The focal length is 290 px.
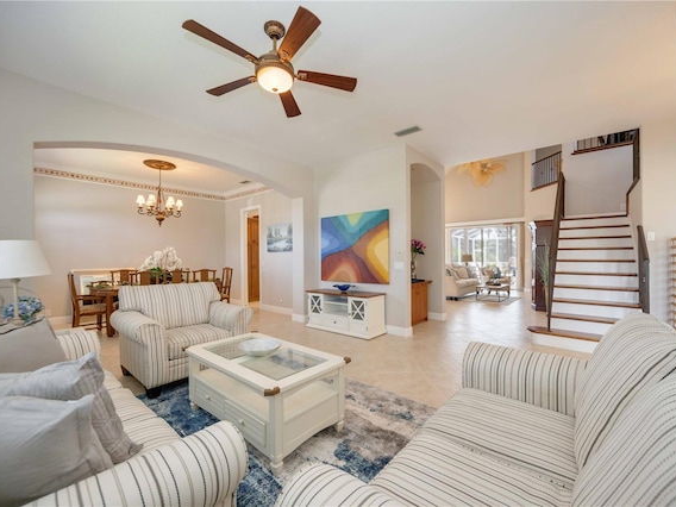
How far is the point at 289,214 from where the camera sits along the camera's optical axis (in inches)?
242

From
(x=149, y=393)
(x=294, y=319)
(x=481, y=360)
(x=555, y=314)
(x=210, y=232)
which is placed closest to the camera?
(x=481, y=360)

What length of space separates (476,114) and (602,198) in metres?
4.91

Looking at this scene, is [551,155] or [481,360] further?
[551,155]

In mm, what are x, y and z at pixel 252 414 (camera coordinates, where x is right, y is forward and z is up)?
(-500, 1771, -957)

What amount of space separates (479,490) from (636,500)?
498mm

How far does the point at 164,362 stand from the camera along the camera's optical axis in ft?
8.24

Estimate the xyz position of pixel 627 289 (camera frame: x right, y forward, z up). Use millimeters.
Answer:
(3943, 3824, -490)

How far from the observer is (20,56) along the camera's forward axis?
2469 mm

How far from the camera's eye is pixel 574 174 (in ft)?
21.1

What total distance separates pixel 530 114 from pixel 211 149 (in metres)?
3.93

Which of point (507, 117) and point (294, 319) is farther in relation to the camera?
point (294, 319)

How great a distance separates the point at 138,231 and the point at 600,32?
290 inches

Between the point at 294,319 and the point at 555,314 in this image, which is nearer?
the point at 555,314

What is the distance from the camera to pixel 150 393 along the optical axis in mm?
2500

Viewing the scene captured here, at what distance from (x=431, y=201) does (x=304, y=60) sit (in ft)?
11.9

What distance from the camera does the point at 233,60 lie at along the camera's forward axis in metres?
2.45

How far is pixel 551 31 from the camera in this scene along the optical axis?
2072 millimetres

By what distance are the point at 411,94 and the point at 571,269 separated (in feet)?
12.9

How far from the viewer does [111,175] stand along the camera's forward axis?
5.85 m

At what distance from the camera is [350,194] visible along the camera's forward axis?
4.91 m

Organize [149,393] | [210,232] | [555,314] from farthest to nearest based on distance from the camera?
[210,232]
[555,314]
[149,393]

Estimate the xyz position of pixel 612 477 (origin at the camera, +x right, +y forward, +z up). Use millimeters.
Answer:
(602, 619, -491)
